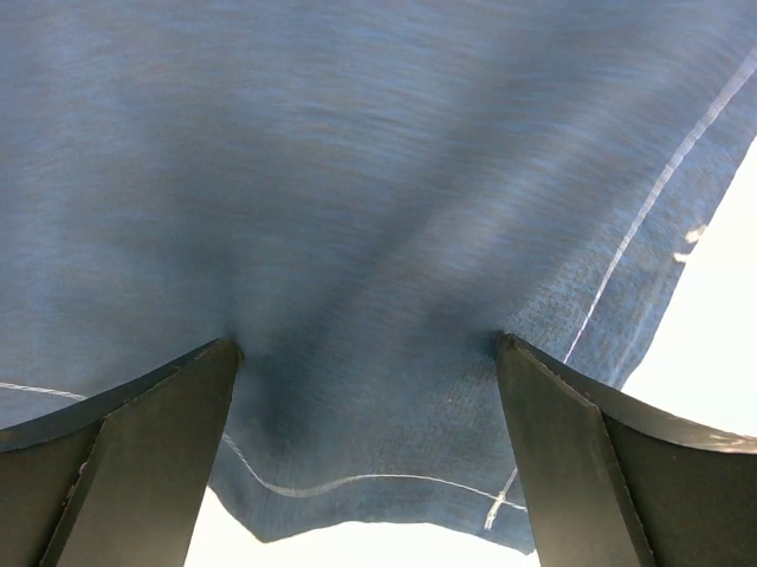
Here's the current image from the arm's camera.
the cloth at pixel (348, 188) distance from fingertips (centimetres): 5.0
